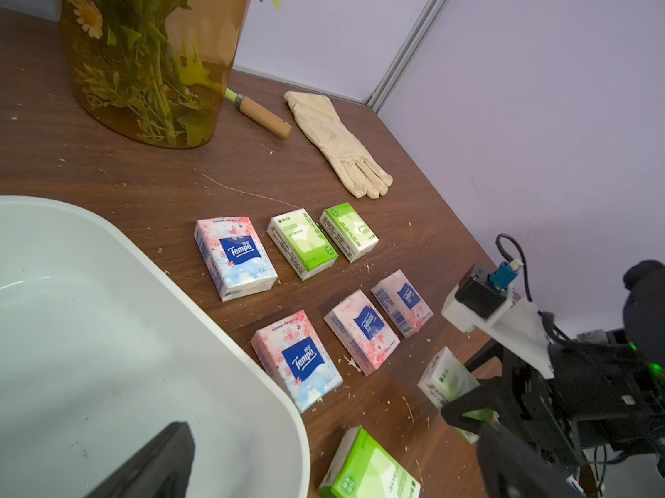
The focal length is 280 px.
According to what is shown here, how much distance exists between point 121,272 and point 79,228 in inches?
1.40

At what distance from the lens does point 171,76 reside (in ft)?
0.98

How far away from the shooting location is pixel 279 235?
32.8cm

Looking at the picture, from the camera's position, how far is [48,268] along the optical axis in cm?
19.6

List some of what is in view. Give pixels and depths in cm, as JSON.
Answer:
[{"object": "green-and-white packet", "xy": [447, 379], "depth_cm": 26.9}]

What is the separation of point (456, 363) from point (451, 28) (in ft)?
2.54

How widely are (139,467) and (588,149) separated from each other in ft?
2.63

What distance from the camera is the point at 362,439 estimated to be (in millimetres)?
222

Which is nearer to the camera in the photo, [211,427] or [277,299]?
[211,427]

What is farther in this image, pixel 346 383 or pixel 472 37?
pixel 472 37

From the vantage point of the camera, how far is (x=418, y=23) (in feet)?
2.47

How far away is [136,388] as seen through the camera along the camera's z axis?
0.636ft

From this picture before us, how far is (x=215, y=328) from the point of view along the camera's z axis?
0.607 feet

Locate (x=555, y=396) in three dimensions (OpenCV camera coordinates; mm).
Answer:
(176, 110, 207)

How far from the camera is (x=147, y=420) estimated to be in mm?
187

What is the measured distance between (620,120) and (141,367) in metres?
0.83

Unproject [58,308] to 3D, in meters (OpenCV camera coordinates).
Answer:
(-0.190, 0.039, 0.198)

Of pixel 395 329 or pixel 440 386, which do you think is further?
pixel 395 329
